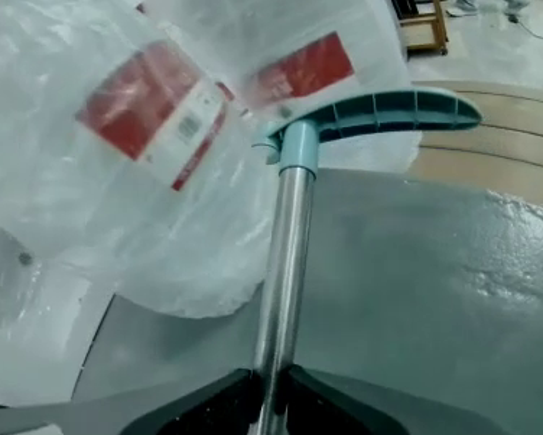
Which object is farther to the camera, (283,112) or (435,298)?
(283,112)

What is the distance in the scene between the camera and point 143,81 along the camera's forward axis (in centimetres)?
14.5

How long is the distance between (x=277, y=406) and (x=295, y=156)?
0.128m

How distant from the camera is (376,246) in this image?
0.206 meters

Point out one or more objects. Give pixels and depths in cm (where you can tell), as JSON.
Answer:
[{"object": "teal handle grip", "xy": [381, 117], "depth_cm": 11.4}, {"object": "bagged water bottles", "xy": [97, 164]}]

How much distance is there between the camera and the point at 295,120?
12.6cm

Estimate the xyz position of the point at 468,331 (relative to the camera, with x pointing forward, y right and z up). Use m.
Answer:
(0.118, 0.155, -0.079)

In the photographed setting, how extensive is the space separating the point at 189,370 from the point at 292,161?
323 millimetres

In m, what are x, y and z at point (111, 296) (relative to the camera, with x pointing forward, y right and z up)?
(0.565, -0.508, -0.229)

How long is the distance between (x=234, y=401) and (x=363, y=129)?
0.498 feet

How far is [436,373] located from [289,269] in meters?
0.151

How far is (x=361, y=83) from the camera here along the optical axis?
285 mm

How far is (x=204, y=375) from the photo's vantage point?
243mm

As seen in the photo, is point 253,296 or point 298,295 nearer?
point 298,295

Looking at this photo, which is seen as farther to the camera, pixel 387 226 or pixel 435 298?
pixel 387 226

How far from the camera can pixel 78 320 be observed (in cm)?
49.4

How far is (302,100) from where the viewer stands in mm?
276

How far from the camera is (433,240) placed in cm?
17.4
